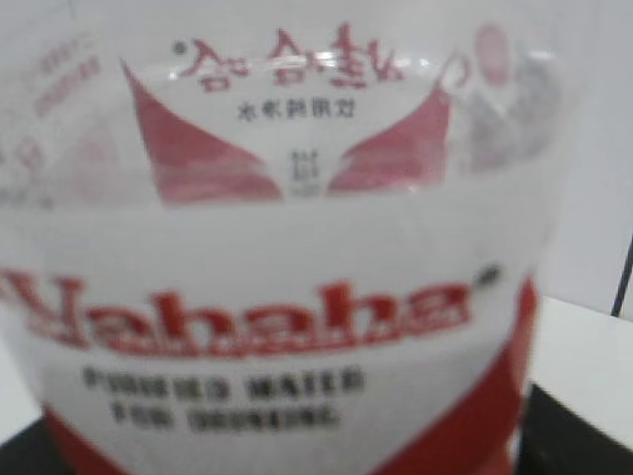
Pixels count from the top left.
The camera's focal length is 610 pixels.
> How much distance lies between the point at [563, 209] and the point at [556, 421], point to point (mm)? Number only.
245
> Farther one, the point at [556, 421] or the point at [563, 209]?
point at [563, 209]
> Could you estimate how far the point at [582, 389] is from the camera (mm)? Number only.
282
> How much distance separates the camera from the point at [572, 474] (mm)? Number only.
70
